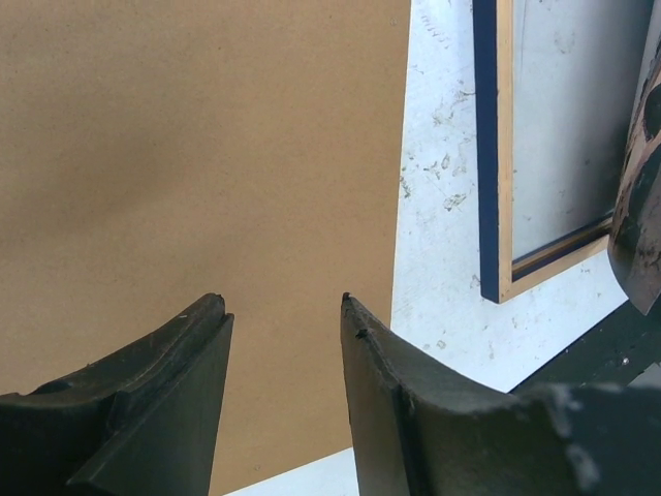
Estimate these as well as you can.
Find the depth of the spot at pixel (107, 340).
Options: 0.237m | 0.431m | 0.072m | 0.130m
0.237m
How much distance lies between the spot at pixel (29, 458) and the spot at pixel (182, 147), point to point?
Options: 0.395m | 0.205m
0.205m
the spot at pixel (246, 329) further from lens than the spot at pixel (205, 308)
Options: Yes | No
Yes
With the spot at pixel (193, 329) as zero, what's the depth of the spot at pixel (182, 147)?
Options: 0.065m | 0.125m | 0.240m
0.125m
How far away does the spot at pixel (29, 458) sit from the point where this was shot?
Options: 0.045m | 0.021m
0.045m
